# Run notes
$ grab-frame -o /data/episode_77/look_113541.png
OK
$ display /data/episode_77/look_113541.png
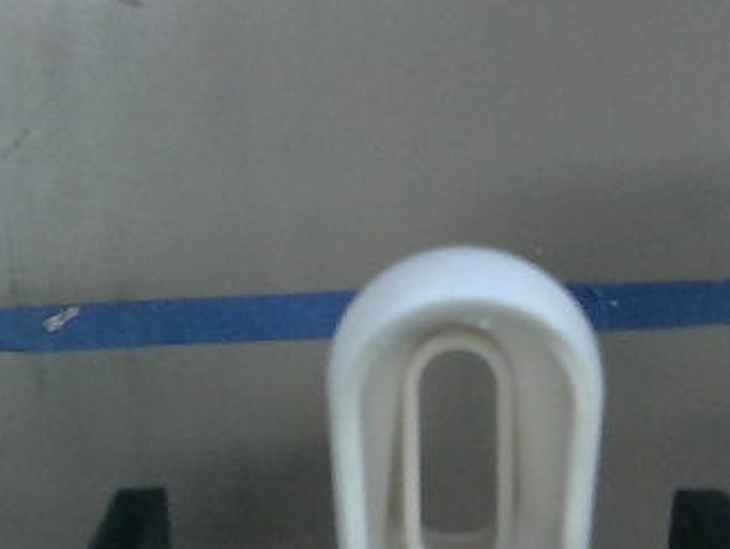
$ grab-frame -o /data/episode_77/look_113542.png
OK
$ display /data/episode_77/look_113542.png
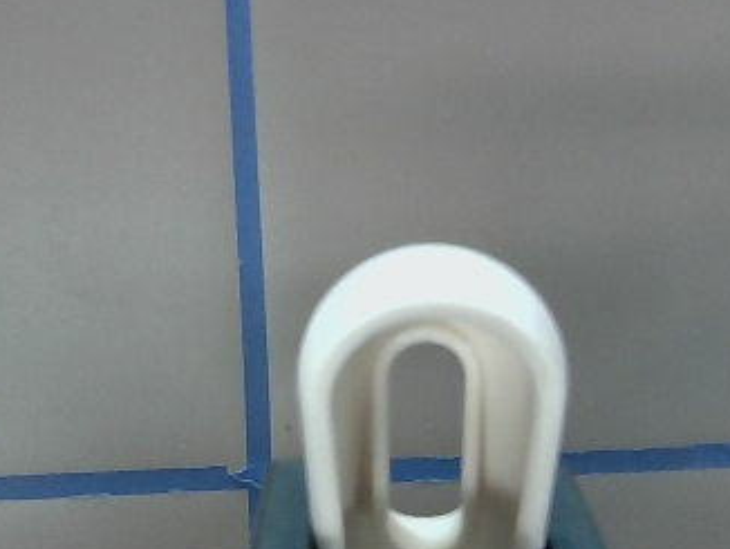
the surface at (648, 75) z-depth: 0.429 metres
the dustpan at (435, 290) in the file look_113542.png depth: 0.118 metres
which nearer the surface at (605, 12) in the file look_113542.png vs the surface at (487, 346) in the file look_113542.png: the surface at (487, 346) in the file look_113542.png
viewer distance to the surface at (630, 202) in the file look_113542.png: 0.428 metres
